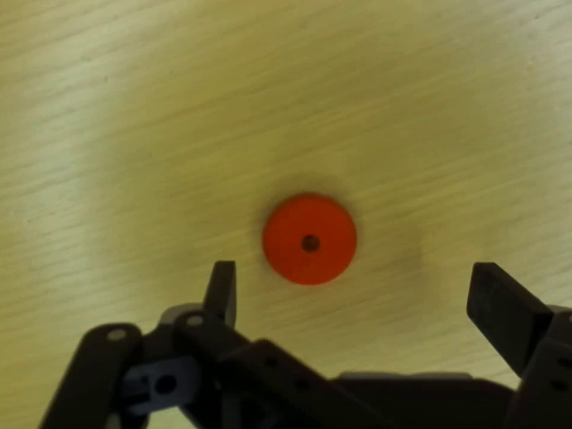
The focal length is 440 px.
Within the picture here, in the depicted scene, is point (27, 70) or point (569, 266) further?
point (569, 266)

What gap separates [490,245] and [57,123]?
18.2 cm

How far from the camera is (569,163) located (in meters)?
0.17

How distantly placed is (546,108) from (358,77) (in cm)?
7.2

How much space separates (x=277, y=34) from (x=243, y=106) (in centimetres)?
2.9

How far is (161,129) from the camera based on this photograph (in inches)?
6.71

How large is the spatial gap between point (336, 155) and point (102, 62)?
9.6 centimetres

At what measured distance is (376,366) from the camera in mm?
197

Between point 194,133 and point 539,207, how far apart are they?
14.1 cm

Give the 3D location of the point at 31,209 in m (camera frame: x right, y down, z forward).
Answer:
(-0.106, -0.002, 0.179)

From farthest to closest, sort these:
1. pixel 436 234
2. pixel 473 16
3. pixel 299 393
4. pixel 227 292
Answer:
pixel 436 234
pixel 473 16
pixel 227 292
pixel 299 393

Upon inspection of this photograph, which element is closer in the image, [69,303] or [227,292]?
[227,292]

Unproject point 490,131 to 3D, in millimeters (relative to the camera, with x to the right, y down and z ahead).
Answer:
(78, -32, 171)

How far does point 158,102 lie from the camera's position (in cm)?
16.8

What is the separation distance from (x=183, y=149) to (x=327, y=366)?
114 millimetres

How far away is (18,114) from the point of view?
0.555ft

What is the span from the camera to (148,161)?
0.17 m

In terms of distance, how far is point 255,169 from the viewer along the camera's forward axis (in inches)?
6.88

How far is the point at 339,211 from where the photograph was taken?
0.552 ft

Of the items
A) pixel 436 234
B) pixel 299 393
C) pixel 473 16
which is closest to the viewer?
pixel 299 393

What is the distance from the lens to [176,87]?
16.7cm

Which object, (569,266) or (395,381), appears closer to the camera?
(395,381)

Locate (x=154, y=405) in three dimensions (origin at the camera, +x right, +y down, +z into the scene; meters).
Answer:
(-0.034, 0.050, 0.112)
